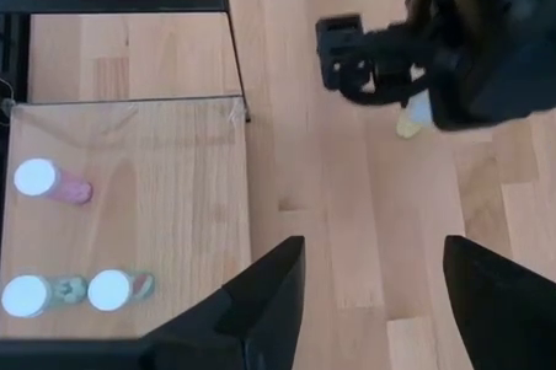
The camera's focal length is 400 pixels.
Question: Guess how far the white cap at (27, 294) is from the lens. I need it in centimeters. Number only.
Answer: 25.9

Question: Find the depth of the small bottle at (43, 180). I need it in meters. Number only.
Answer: 0.274

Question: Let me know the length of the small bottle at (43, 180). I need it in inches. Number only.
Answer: 2.4

